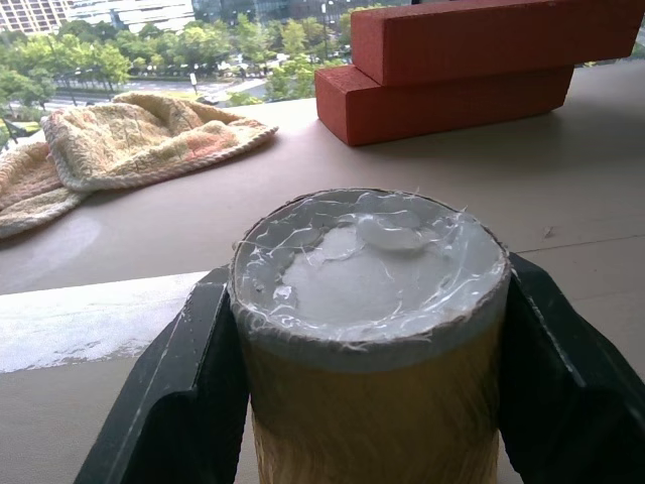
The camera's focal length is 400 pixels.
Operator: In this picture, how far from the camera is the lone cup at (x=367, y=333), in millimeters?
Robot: 60 mm.
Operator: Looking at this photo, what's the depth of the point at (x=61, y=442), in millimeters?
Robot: 141 mm.
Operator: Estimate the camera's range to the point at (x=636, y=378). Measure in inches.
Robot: 2.3 in.
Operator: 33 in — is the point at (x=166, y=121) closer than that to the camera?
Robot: Yes.
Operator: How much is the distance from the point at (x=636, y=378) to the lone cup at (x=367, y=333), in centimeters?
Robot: 4.0 cm.
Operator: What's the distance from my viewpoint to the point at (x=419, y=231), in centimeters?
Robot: 8.2 cm.
